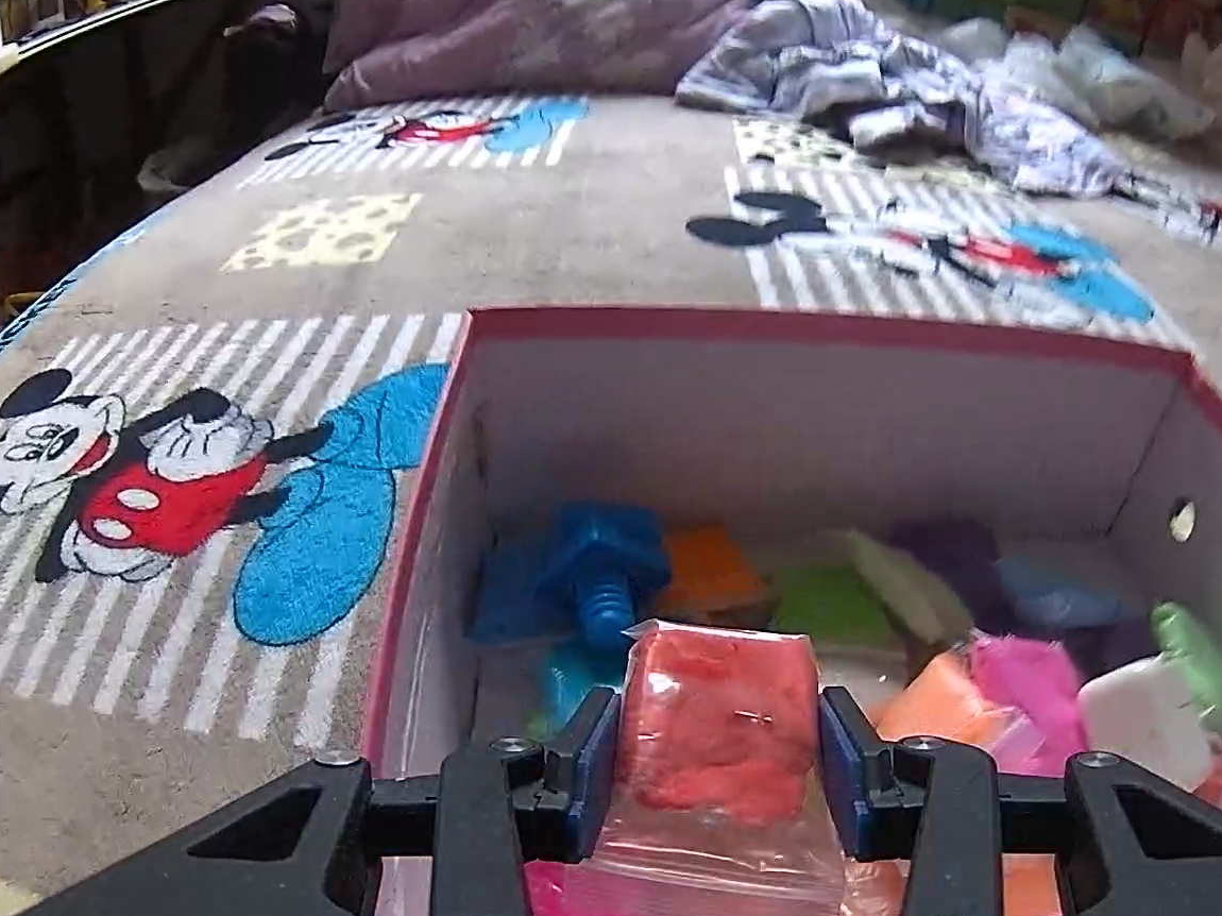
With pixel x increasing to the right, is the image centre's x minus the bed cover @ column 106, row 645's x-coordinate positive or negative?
positive
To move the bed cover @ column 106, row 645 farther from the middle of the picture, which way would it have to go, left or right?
left
